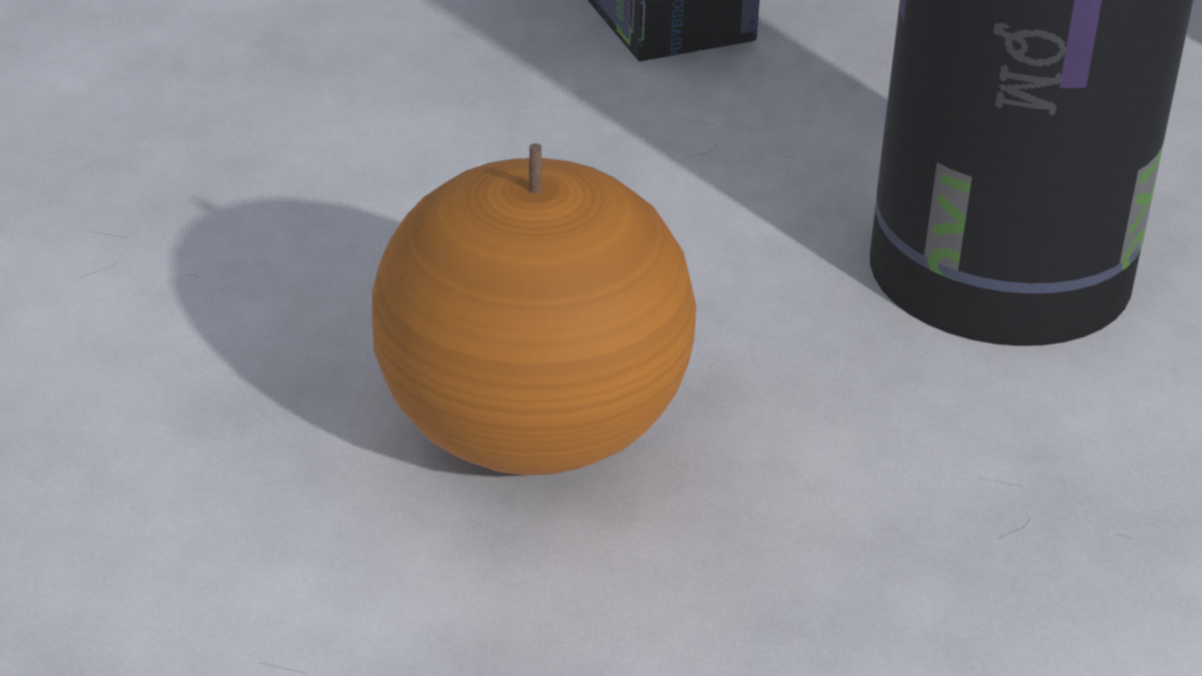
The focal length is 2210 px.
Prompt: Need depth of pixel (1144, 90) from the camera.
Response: About 477 mm

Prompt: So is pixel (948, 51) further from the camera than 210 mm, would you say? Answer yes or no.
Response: Yes

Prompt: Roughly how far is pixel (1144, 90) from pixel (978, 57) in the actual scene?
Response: About 38 mm

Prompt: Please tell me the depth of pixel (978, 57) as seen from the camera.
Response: About 471 mm

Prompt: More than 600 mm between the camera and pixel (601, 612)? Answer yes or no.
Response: No

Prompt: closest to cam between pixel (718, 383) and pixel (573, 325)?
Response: Pixel (573, 325)

